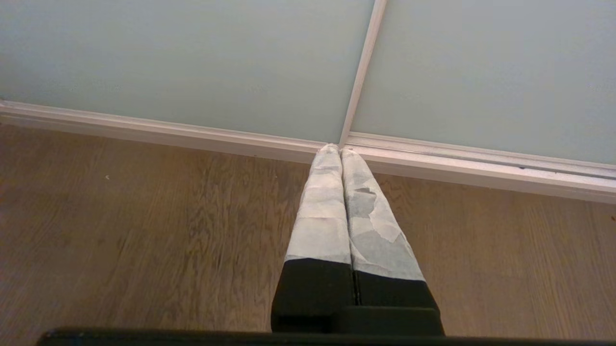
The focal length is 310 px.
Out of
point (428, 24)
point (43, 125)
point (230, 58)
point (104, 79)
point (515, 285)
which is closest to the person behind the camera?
point (428, 24)

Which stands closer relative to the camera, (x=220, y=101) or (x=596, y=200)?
(x=220, y=101)

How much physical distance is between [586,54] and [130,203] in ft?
2.883

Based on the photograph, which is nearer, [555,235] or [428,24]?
[428,24]

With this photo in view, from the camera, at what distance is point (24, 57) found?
0.576 metres

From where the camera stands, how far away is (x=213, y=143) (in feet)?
2.469

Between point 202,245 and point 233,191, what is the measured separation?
0.464 ft

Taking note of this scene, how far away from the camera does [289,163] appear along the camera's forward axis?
0.774 meters

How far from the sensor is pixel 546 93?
0.502 metres

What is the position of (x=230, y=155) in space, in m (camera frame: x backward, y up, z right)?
(-0.774, 0.047, -0.195)

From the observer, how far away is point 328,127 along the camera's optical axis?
659 mm

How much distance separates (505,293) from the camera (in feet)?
2.215

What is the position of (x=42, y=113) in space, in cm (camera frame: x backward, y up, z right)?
(-73.2, 14.6, -63.3)

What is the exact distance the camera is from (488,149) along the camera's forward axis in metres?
0.648

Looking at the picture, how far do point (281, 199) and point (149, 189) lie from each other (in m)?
0.308

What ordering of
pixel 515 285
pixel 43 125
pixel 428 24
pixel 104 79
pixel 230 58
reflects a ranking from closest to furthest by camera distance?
pixel 428 24, pixel 230 58, pixel 104 79, pixel 515 285, pixel 43 125

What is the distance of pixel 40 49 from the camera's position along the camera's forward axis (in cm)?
55.1

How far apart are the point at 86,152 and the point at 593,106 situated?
105.5 cm

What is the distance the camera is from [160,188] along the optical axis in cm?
72.7

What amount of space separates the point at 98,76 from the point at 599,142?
0.987m

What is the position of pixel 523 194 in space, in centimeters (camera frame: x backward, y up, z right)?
(-77.6, -5.2, 54.1)

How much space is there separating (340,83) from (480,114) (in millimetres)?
261

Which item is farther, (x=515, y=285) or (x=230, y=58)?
(x=515, y=285)
